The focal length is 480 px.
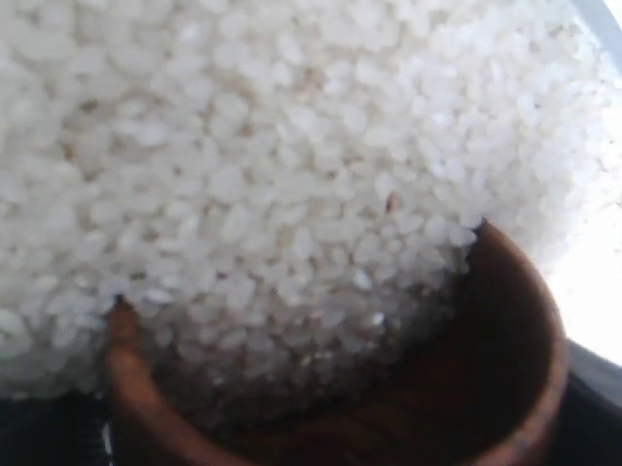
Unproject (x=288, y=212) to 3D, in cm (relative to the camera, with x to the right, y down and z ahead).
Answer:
(-0.4, 0.0, 8.1)

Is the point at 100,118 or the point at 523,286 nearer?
the point at 100,118

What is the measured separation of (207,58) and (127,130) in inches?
0.61

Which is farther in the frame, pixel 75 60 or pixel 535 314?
pixel 535 314

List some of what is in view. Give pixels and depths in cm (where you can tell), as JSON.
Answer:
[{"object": "rice", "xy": [242, 184], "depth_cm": 7.7}, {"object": "cup", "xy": [511, 335]}]

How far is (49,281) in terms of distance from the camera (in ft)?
0.229

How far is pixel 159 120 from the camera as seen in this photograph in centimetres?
7.0

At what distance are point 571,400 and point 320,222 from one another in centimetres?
4.8

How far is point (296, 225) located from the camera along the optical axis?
0.082 m

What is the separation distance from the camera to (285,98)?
0.076 meters

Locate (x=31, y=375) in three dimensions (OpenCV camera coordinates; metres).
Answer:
(-0.041, 0.024, 0.071)

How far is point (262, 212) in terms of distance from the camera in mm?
79

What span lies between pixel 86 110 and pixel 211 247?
0.027 metres

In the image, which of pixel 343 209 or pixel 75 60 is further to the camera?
pixel 343 209

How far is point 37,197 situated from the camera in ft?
0.219

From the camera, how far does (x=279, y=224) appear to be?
8.1 cm

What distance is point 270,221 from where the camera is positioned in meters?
0.080
